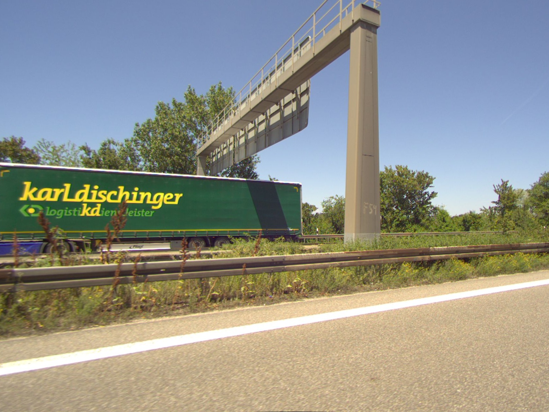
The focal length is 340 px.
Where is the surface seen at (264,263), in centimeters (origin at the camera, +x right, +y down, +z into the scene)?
(-19, 101, 623)

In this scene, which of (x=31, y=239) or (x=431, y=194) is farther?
(x=431, y=194)

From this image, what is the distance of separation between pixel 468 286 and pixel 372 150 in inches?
157

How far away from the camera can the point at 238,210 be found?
64.6ft

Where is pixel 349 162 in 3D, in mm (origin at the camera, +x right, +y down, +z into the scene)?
(1982, -1106, 8817)

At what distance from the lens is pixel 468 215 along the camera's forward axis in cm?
4511

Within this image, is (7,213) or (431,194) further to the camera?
(431,194)

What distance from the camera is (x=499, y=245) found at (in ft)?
31.3

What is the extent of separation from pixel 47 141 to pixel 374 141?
2917 centimetres

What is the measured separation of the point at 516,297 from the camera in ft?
18.9

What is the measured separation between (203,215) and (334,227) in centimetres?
1974

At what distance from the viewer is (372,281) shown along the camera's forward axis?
23.7 ft

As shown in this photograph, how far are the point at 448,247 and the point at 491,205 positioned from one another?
57224 mm

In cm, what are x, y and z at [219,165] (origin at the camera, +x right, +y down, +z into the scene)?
(-399, -284, 2493)

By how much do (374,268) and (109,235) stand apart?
5.44 metres

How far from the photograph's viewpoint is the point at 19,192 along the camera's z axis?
15.4m

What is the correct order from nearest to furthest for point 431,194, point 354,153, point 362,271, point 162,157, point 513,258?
1. point 362,271
2. point 354,153
3. point 513,258
4. point 162,157
5. point 431,194

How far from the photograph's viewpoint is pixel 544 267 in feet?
29.8

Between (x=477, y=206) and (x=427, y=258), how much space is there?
55.6 metres

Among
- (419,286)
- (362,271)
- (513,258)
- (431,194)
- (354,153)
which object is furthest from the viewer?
(431,194)

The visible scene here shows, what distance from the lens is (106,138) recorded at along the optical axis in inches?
1069

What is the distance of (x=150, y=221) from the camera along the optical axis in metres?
17.5

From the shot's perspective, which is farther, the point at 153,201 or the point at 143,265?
the point at 153,201
